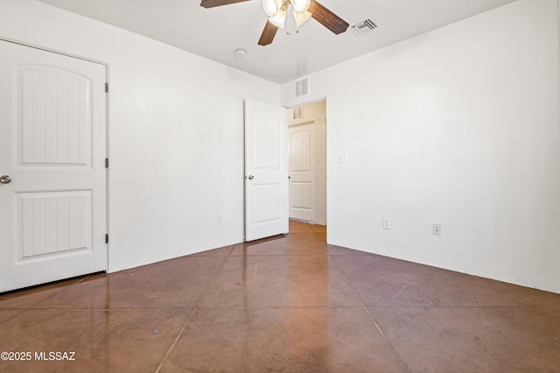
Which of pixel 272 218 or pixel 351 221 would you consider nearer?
pixel 351 221

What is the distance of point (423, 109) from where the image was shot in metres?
2.64

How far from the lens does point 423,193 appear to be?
265 centimetres

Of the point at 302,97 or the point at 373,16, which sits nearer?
the point at 373,16

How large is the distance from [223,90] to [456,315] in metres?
3.37

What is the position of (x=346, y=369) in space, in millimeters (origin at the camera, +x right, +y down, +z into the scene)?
(326, 889, 1190)

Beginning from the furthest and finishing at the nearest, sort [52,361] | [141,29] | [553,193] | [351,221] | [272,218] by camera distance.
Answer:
[272,218], [351,221], [141,29], [553,193], [52,361]

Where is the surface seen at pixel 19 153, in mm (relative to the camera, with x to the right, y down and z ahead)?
(-2187, -276, 2053)

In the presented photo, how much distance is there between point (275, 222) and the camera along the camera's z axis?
385 cm

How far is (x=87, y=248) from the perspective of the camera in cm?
236

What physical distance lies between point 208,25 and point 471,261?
3.47 m

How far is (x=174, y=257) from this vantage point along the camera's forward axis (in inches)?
113

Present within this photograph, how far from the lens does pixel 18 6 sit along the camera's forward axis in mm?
2020

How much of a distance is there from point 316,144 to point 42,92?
4.01 meters

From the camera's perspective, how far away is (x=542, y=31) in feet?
6.63

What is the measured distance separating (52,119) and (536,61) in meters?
4.20

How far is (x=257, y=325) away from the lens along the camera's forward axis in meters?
1.55

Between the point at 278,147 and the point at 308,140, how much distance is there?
1.45 m

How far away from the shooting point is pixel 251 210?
11.6 ft

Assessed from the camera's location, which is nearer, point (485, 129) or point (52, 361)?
point (52, 361)

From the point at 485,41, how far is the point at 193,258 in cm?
369

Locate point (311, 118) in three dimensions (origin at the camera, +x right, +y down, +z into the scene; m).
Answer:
(0.66, -1.40, 5.05)

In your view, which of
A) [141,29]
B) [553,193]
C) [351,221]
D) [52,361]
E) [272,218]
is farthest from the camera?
[272,218]
